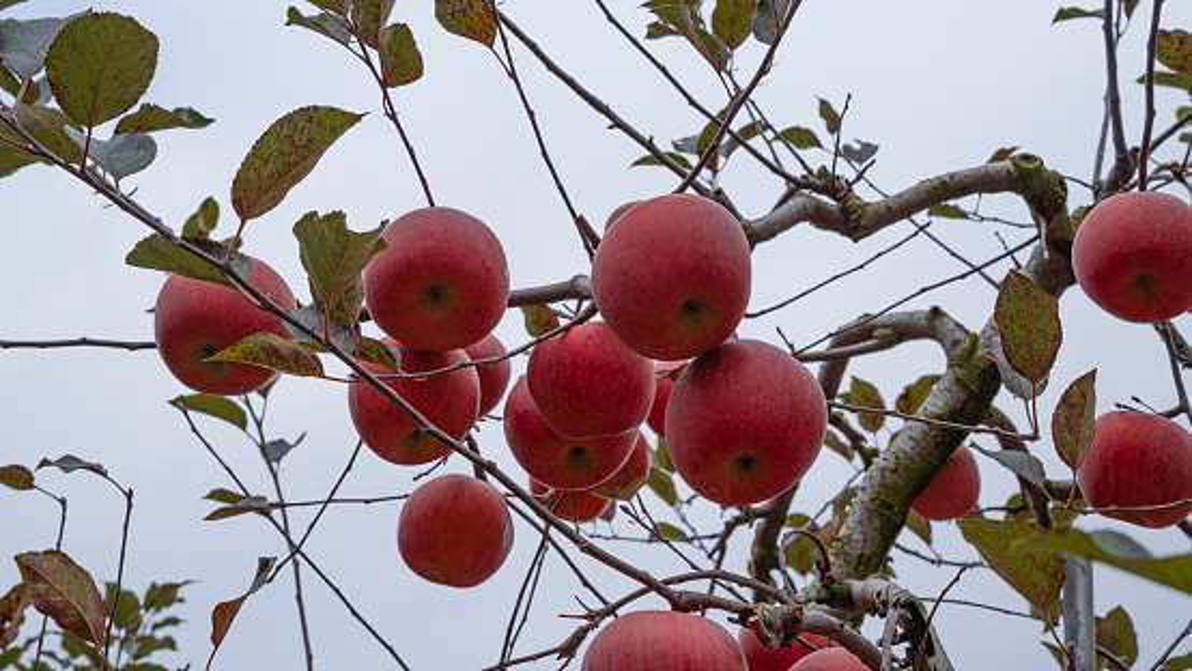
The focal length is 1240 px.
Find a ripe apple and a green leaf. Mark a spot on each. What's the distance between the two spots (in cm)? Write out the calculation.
Ripe apple: at (672, 276), depth ~ 63.8 cm
Green leaf: at (287, 158), depth ~ 59.7 cm
Offset across the image ~ 19.5 cm
Depth offset = 63.8 - 59.7 = 4.1 cm
Distance = sqrt(offset across the image**2 + depth offset**2) = sqrt(19.5**2 + 4.1**2) = 19.9 cm
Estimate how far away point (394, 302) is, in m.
0.743
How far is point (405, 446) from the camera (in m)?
0.836
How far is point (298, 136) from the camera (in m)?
0.590
